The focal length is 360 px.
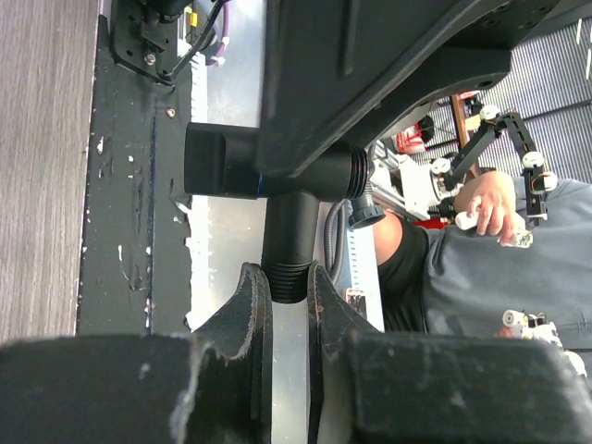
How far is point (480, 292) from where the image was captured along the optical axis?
0.812 meters

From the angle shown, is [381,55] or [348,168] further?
[348,168]

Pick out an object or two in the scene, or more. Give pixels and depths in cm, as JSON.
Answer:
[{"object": "black T-fitting", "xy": [288, 223], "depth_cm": 13.1}]

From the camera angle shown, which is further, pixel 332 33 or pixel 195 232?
pixel 195 232

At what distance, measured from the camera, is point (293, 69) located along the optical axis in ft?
0.324

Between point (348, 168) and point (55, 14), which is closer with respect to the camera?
point (348, 168)

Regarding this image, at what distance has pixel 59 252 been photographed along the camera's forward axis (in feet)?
0.886

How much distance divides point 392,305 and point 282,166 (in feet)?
2.772

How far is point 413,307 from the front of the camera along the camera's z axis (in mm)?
874

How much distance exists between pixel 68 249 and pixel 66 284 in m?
0.027

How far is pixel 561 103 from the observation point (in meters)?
2.258

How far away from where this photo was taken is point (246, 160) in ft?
0.397

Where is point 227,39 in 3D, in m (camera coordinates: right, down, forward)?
(-0.092, -0.242, 0.472)

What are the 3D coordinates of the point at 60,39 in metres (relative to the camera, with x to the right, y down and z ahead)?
(-0.198, -0.155, 0.301)

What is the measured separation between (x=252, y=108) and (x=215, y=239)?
0.208 m

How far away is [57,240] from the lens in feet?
0.886

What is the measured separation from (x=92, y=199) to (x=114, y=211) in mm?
20

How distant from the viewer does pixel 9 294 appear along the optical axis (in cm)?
23.9
